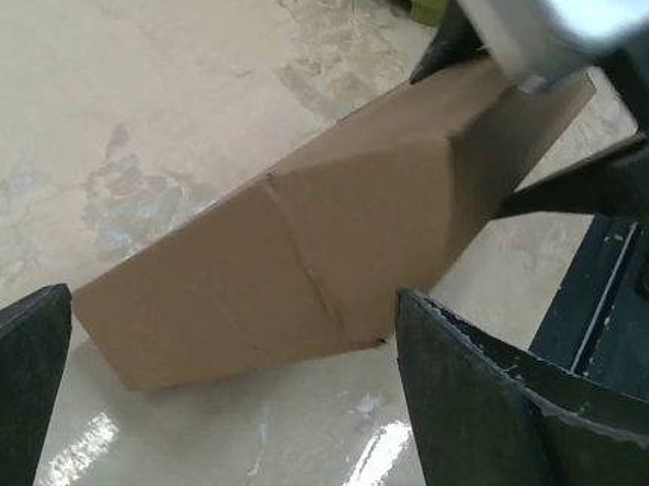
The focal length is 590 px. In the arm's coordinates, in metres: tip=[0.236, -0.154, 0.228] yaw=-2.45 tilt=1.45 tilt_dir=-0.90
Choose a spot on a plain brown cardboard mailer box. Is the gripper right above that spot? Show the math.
Plain brown cardboard mailer box: pixel (289, 273)
Going straight down, the gripper lands at: (162, 470)
Error right in the picture ≈ 0.026 m
Error up in the picture ≈ 0.029 m
Picture right, in the arm's axes = (cos(yaw), sin(yaw)) = (cos(-2.45), sin(-2.45)) = (-0.770, -0.638)
Picture up, in the arm's axes = (-sin(yaw), cos(yaw)) = (0.638, -0.770)
Move = error right × picture right + error up × picture up = 0.026 × (-0.770, -0.638) + 0.029 × (0.638, -0.770) = (-0.002, -0.039) m
Goal = tip + move = (0.236, -0.154) + (-0.002, -0.039) = (0.234, -0.193) m
Length of the move = √((-0.002)² + (-0.039)²) = 0.039 m
Lined up (within 0.02 m)? 0.039 ≥ 0.02, so no
